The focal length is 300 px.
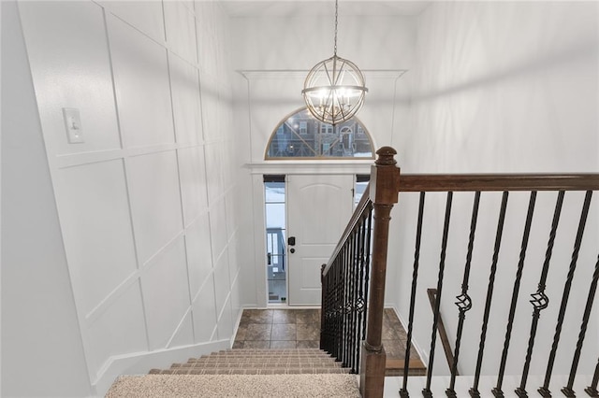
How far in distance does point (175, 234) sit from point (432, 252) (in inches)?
104

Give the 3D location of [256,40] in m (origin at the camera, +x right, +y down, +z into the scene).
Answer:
(-0.53, -1.99, 3.76)

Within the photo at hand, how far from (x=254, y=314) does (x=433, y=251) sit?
8.94 ft

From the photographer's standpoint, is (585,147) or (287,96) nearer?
(585,147)

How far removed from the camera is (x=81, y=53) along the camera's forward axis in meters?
1.17

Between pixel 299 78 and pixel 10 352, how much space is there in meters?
3.71

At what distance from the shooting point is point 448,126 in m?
2.95

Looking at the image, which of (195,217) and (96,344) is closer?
(96,344)

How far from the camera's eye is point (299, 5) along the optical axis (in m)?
3.38

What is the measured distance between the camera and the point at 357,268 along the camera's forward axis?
4.72ft

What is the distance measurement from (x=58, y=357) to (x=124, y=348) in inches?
16.7

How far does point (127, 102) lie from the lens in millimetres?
1507

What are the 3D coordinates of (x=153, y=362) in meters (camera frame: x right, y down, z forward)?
(-0.84, 0.94, 1.72)

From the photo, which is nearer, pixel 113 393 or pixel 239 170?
pixel 113 393

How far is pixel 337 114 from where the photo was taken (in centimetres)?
224

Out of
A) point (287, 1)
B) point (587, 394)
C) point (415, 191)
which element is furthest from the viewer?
point (287, 1)

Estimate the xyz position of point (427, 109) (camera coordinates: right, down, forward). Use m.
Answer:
(1.48, -1.04, 3.48)

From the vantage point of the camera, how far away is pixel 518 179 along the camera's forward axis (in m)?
0.95

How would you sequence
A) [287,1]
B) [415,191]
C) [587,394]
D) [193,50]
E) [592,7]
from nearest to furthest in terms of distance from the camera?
[415,191] < [587,394] < [592,7] < [193,50] < [287,1]

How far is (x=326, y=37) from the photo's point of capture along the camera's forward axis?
3.74 m

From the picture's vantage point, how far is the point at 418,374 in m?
3.33

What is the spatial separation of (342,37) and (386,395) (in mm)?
3830

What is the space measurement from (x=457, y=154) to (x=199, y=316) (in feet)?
8.96
